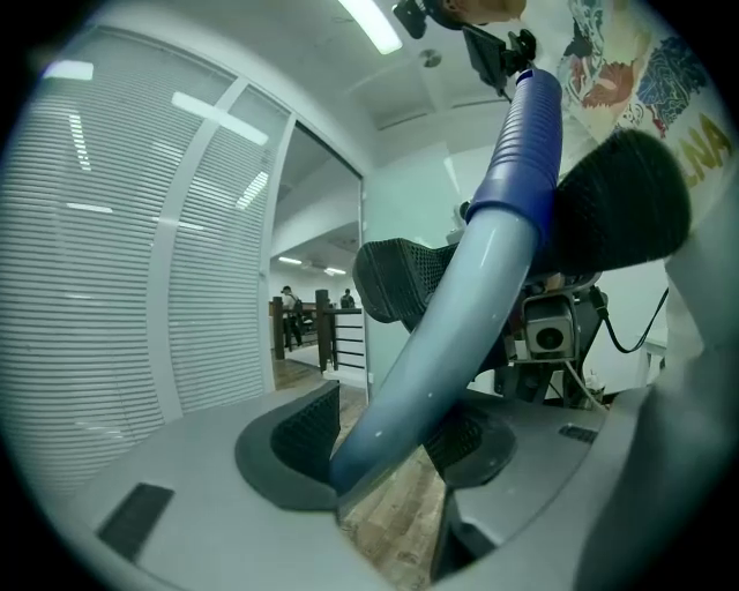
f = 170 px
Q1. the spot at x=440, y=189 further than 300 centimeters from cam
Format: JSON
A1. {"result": false}

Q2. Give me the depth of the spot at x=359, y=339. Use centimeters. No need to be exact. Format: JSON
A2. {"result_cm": 246}

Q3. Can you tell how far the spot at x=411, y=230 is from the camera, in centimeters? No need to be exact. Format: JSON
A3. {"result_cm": 146}

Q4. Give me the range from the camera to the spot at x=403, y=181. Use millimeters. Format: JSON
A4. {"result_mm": 1493}

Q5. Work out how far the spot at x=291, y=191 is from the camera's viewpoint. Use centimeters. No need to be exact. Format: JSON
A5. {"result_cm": 352}

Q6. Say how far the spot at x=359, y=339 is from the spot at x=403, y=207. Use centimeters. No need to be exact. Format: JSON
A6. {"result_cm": 181}

